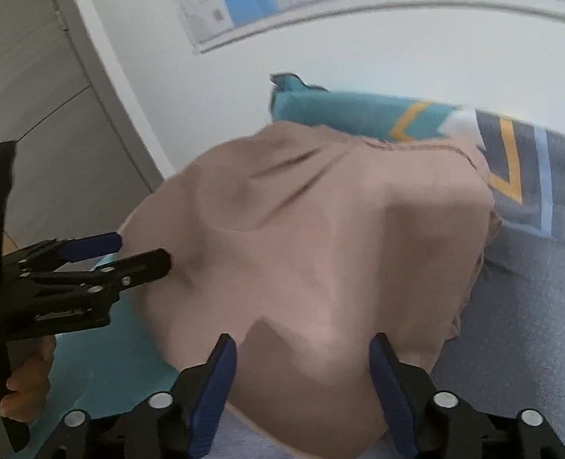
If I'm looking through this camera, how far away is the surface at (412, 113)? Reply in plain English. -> The surface at (412, 113) sits about 9.3 inches away.
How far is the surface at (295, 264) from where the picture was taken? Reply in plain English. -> Looks like 5.7 inches.
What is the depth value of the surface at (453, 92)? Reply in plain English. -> It's 8.0 inches away.
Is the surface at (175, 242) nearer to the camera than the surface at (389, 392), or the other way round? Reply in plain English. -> Closer: the surface at (389, 392)
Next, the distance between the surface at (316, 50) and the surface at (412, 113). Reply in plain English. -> It comes to 5.0 inches.
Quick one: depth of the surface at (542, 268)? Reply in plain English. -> Depth: 5.2 inches.
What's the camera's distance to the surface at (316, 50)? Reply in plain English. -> Roughly 11.4 inches from the viewpoint.
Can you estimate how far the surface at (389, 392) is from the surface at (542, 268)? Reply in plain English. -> approx 5.2 inches
